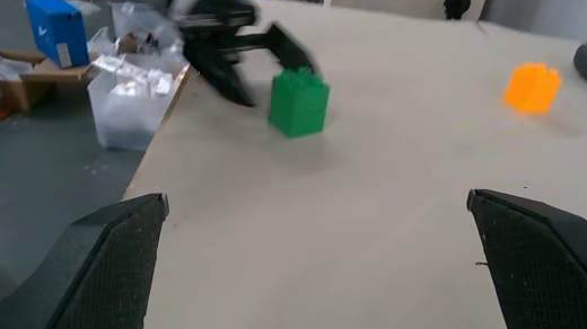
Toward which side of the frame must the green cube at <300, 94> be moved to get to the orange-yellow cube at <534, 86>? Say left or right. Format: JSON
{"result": "right"}
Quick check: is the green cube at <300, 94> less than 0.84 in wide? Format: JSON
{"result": false}
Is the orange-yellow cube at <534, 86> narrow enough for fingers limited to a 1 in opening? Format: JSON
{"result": false}
